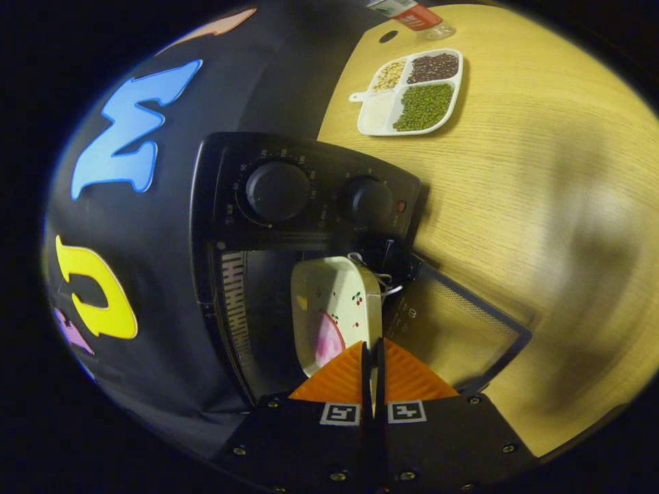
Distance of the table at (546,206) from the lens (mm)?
approx. 94 millimetres
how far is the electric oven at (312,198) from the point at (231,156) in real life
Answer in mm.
approx. 60 millimetres
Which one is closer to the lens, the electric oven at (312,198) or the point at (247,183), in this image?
the point at (247,183)
